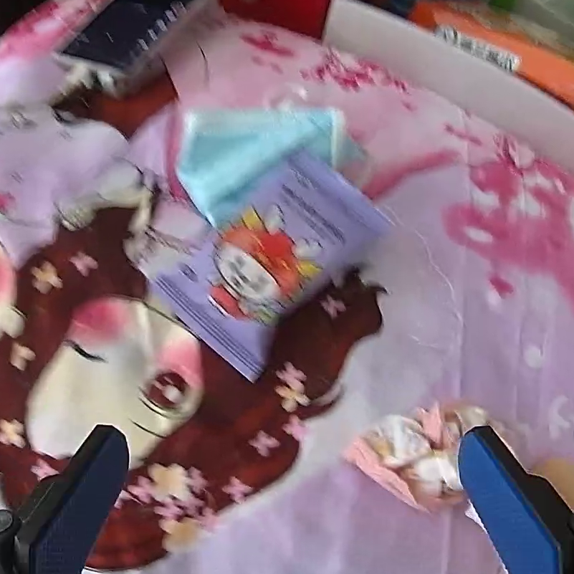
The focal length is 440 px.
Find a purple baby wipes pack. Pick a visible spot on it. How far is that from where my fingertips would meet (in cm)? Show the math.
Where the fingertips would meet: pixel (289, 425), depth ≈ 13.1 cm
Purple baby wipes pack: pixel (306, 223), depth ≈ 20.8 cm
Forward = object depth − fingertip depth = 20.8 − 13.1 = 7.7 cm
Right of the fingertips ≈ 0.8 cm
Down from the fingertips ≈ -7.7 cm
Total distance = √(forward² + right² + down²) = √(7.7² + 0.8² + (-7.7)²) = 10.9 cm
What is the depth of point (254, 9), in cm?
34.7
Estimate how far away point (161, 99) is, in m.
0.265
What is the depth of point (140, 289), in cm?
20.8
